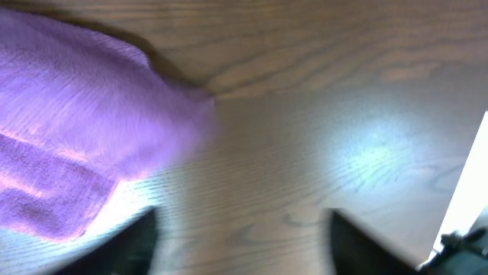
What's the approach distance from the fingertips to the cloth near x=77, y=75? I need it in centimetres. Digits only.
Answer:
11.3
Which way to the cloth from the tool tip, left or right?
Answer:
left
Along the gripper frame's vertical axis, how far is the cloth from where the gripper points? I need it in centimetres. Digits only. Use signs: + is down.
Answer:
-3.7
